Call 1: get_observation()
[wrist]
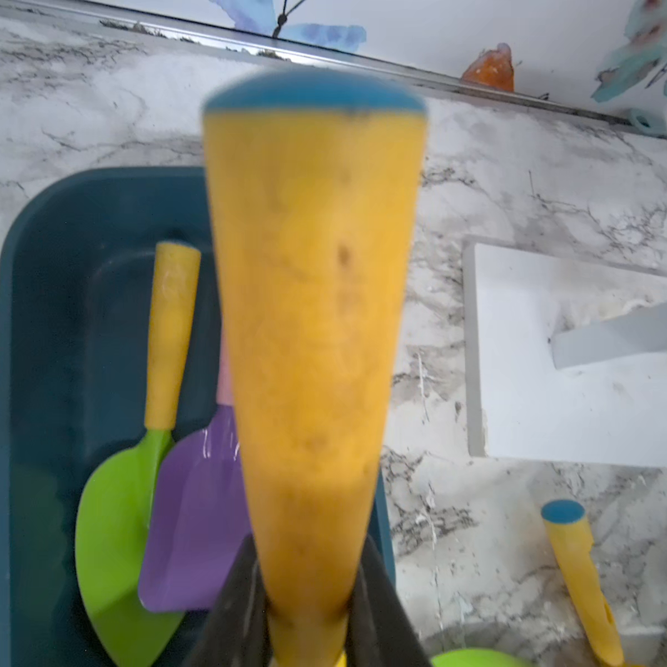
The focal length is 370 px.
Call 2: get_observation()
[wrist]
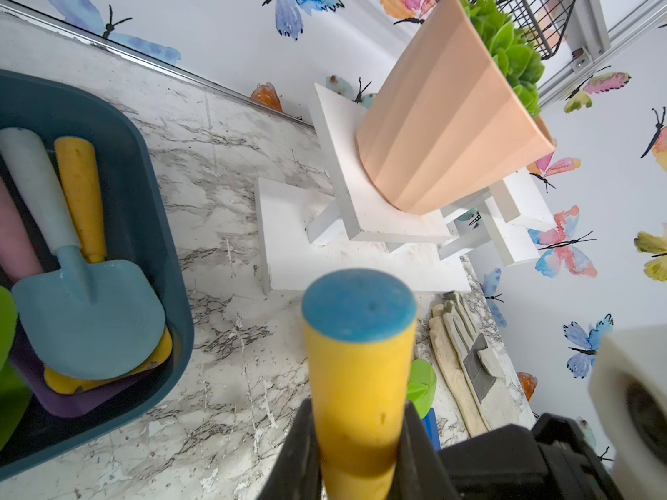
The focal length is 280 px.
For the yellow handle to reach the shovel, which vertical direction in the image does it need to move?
Down

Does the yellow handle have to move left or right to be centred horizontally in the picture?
Right

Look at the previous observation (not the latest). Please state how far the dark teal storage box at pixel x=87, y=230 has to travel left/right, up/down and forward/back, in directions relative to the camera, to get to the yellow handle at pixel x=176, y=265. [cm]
Right: 4.9 cm, down: 1.8 cm, forward: 0.2 cm

